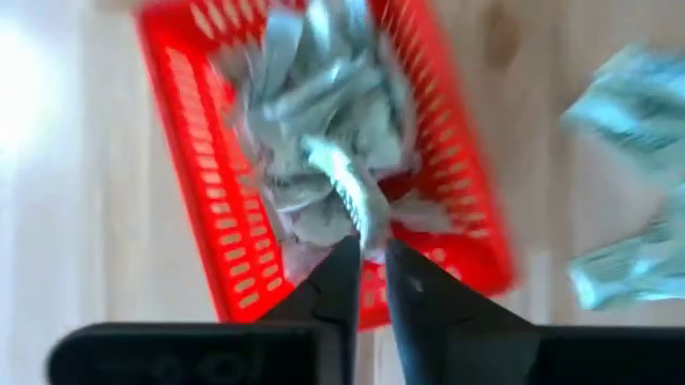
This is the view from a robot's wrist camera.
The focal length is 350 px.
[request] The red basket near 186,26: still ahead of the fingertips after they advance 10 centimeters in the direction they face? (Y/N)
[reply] N
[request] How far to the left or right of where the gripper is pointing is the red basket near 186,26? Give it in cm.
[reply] 8.6 centimeters left
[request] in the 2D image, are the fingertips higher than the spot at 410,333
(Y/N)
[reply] Y
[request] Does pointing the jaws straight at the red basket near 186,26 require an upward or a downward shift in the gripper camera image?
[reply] Up
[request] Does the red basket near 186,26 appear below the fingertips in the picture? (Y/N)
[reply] N
